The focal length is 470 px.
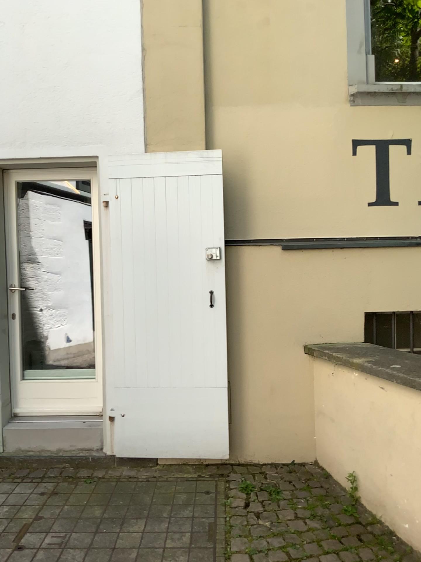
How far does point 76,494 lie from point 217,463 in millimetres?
919

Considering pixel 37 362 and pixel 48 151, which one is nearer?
pixel 48 151

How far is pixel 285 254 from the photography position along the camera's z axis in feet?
10.7

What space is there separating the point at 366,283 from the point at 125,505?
214 cm

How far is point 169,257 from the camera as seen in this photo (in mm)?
3113

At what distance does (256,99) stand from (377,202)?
1152 millimetres

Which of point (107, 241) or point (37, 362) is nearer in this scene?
point (107, 241)

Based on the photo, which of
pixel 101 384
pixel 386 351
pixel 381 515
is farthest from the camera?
pixel 101 384

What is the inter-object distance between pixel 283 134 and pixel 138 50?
1154mm

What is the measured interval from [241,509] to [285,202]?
2.03 metres

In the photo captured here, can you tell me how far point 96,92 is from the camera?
126 inches

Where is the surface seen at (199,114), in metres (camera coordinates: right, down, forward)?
(-0.08, -1.14, 3.23)

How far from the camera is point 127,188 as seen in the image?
3.13 m

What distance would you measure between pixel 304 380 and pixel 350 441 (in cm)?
57

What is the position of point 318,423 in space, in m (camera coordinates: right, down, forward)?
(0.74, 1.00, 3.24)

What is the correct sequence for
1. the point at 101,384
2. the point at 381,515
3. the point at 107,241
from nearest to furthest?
1. the point at 381,515
2. the point at 107,241
3. the point at 101,384

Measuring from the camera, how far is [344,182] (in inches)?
134

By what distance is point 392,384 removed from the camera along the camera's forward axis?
2.39 m

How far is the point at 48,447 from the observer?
3324 millimetres

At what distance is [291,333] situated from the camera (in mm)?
3283

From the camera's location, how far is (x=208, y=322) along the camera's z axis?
10.2ft

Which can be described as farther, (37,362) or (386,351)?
(37,362)

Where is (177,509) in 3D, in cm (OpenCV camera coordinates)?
(-19, 132, 268)
